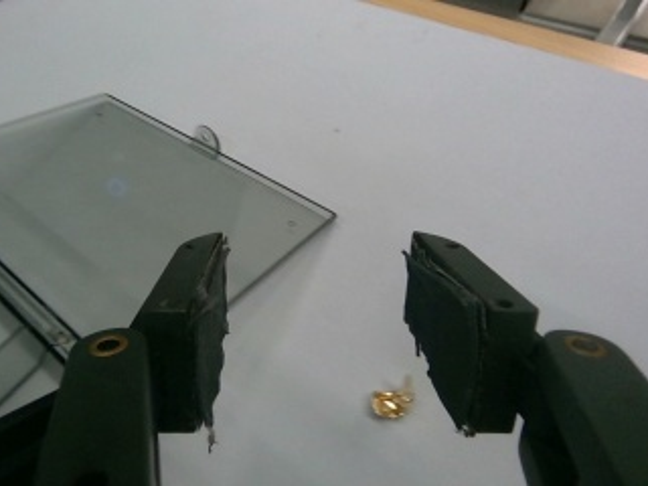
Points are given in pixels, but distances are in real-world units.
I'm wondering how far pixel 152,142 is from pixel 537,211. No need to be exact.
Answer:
Estimated: 0.21 meters.
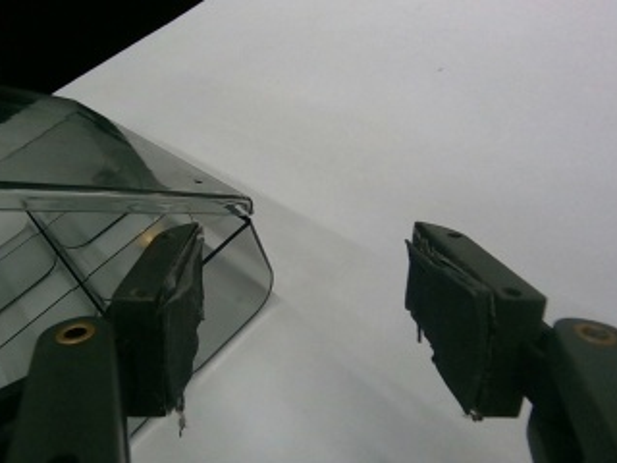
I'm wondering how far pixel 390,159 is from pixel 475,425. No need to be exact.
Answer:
Estimated: 0.13 meters.
